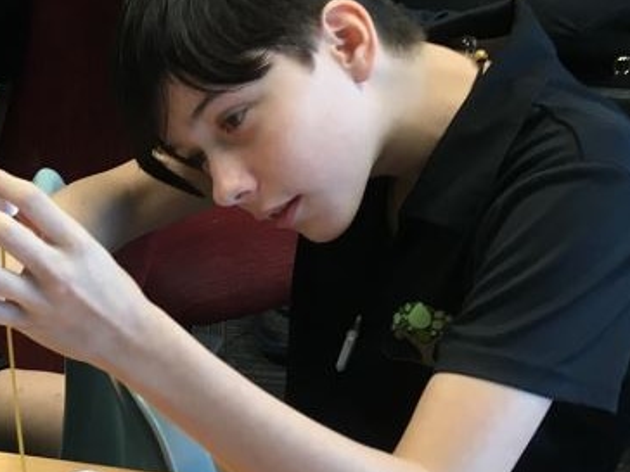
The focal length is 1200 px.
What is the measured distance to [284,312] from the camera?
2.11 metres

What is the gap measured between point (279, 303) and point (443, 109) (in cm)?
53

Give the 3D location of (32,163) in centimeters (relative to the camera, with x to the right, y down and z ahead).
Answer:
(-35, -9, 149)

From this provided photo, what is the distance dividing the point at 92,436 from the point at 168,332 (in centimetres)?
25

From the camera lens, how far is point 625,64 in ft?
7.27

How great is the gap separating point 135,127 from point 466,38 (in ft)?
1.02

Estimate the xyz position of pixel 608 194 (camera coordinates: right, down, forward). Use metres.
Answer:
(0.21, -0.03, 0.87)

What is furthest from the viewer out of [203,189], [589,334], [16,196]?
[203,189]

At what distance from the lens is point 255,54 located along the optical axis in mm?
888

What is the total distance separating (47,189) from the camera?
1.11 meters

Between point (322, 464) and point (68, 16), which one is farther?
point (68, 16)

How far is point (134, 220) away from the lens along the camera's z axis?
1156 millimetres

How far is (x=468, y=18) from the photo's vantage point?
42.3 inches

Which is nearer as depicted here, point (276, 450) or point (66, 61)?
point (276, 450)

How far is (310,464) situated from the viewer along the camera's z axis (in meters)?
0.76

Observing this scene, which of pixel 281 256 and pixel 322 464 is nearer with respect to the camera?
pixel 322 464

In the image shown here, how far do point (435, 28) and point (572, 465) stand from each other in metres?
0.40

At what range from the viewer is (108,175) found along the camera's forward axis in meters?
1.16

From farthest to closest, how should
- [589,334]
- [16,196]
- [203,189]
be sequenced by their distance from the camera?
[203,189] > [589,334] > [16,196]

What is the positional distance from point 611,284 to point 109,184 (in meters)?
0.51

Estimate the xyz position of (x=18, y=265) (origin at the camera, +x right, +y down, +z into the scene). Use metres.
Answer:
(-0.19, 0.02, 0.77)

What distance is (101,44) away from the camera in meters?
1.37

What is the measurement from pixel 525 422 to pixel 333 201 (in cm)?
24
